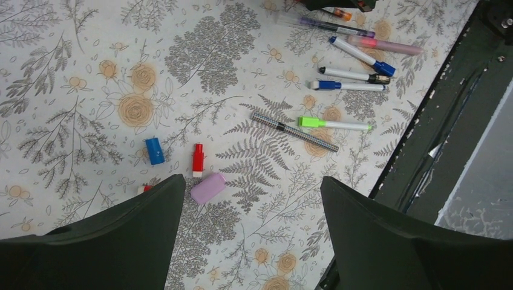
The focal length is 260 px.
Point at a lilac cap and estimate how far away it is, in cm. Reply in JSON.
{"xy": [205, 190], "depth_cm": 31.5}
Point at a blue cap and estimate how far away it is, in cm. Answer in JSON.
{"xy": [155, 153], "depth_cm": 30.4}
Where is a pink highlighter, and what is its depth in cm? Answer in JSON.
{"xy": [357, 40], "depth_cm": 35.6}
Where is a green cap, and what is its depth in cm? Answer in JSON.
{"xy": [307, 121], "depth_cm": 34.4}
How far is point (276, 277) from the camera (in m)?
0.364
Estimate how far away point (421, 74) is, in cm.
39.1
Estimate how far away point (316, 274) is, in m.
0.377
